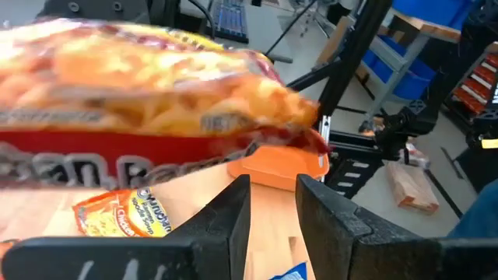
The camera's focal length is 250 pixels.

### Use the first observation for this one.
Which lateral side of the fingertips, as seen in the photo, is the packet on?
Left.

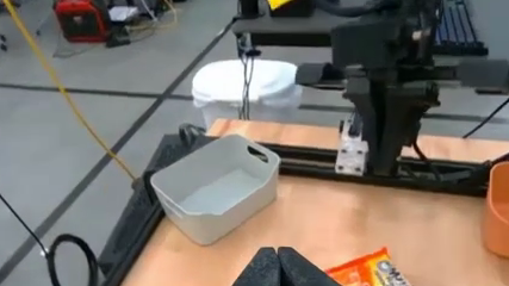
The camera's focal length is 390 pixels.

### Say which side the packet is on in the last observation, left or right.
Right.

